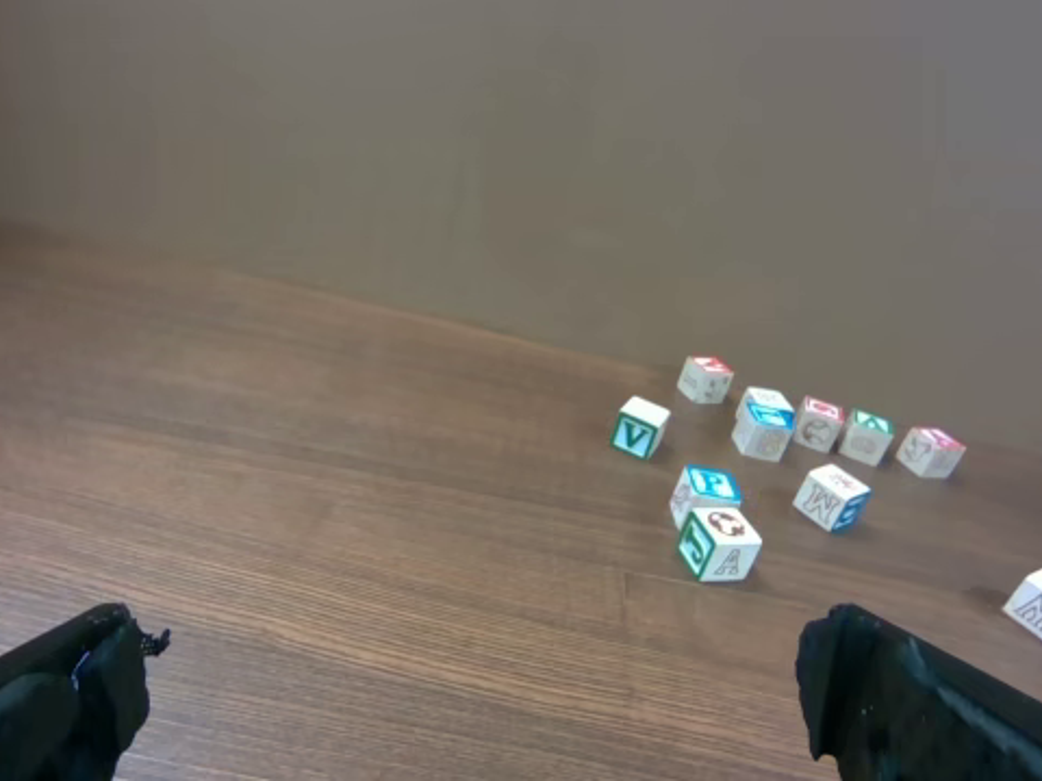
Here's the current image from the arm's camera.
Please work out how wide the pale cube at 834,495 is. Answer in cm. Roughly is fine.
4

